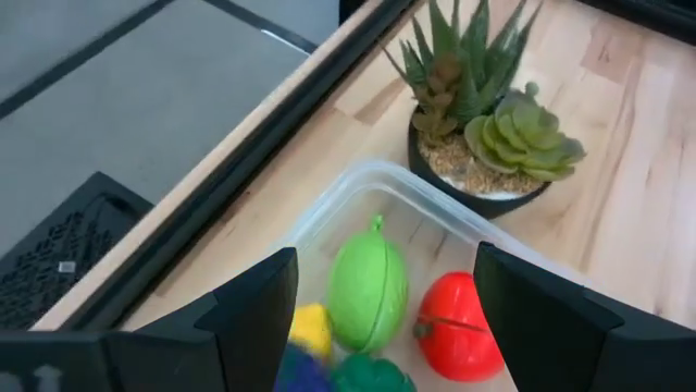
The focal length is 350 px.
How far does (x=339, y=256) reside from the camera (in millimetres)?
209

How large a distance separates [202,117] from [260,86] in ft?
0.87

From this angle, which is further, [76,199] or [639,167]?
[76,199]

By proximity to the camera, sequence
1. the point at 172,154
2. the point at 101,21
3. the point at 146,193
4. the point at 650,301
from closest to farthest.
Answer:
1. the point at 650,301
2. the point at 146,193
3. the point at 172,154
4. the point at 101,21

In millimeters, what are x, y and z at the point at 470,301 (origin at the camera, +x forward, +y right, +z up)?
(187, 63, -54)

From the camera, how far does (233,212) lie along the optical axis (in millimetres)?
261

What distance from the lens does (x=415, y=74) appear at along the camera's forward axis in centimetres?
21.6

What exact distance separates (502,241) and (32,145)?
1690 mm

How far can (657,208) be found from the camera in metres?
0.28

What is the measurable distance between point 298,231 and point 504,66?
153 mm

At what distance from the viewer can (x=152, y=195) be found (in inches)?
47.48

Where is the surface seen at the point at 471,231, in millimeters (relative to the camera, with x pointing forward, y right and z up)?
(195, 66, -17)

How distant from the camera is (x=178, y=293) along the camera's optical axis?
23.2 centimetres

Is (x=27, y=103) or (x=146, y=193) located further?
(x=27, y=103)

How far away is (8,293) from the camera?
489mm

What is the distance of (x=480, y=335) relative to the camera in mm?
180

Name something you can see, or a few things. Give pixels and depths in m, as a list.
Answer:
- green fruit [368, 289]: 0.192 m
- black frame rail [218, 185]: 0.251 m

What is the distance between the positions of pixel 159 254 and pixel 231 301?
0.612 feet
